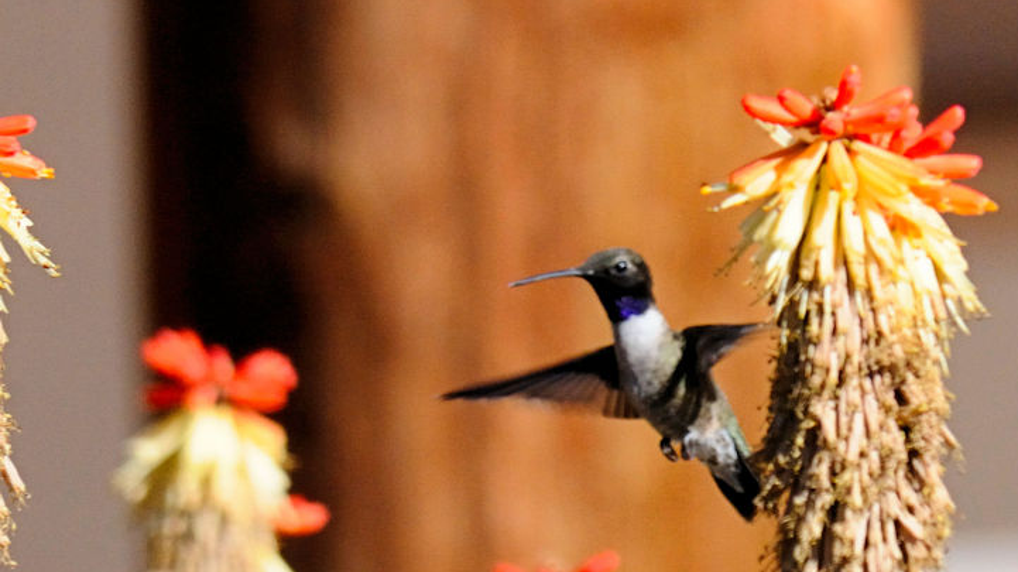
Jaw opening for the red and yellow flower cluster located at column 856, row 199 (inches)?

approximately 2.8 in

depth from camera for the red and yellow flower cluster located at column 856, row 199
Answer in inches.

approximately 21.0 in

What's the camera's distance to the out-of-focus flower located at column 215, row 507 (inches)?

approximately 24.9 in

